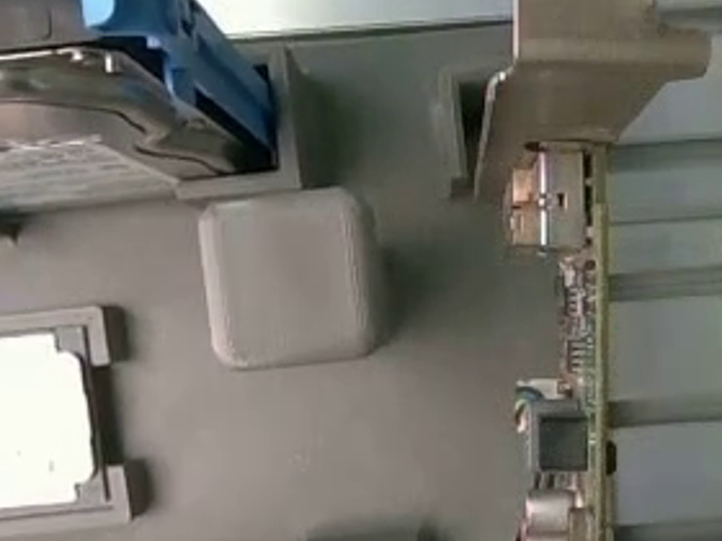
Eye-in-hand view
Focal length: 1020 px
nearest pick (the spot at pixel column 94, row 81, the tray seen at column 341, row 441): spot at pixel column 94, row 81
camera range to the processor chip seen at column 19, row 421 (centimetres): 30.7
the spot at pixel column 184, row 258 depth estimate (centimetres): 31.9
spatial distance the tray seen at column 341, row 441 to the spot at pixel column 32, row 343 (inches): 3.7
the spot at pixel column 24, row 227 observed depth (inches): 12.7
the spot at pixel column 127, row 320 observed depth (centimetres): 32.0
